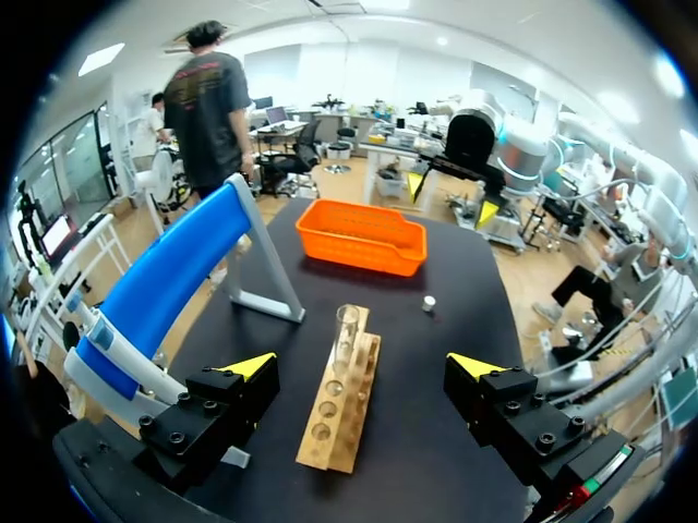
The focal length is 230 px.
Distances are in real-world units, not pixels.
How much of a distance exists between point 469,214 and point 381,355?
2.247 metres

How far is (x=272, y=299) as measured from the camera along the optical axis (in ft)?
1.488

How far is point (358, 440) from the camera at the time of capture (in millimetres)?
270

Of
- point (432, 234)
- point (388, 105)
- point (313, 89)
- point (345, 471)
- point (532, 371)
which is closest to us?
point (345, 471)

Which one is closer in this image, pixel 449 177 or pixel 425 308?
pixel 425 308

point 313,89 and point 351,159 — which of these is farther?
point 313,89

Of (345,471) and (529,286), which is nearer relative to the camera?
(345,471)

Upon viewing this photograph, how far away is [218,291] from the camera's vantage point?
0.450 metres

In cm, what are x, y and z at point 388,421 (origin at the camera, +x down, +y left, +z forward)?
(23.0, -4.5, 30.4)

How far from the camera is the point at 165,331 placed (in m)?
0.157

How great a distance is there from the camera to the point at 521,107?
9.773 ft

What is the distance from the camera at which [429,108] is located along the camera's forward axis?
1370 millimetres

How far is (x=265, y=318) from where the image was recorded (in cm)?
41.8

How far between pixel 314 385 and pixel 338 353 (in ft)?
0.343

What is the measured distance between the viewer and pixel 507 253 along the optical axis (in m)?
2.000

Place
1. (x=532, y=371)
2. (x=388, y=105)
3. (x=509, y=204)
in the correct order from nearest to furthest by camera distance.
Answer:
(x=532, y=371) → (x=509, y=204) → (x=388, y=105)

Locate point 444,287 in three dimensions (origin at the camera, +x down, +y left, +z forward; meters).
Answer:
(0.034, -0.201, 0.523)

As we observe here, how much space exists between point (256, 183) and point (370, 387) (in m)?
2.583

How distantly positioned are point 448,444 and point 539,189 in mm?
2423

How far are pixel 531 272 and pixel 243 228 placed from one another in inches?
94.81

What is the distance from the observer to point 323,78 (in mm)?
3662

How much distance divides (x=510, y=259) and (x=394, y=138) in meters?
1.563

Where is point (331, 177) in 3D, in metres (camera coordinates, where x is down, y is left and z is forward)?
(-1.266, 0.377, 2.864)
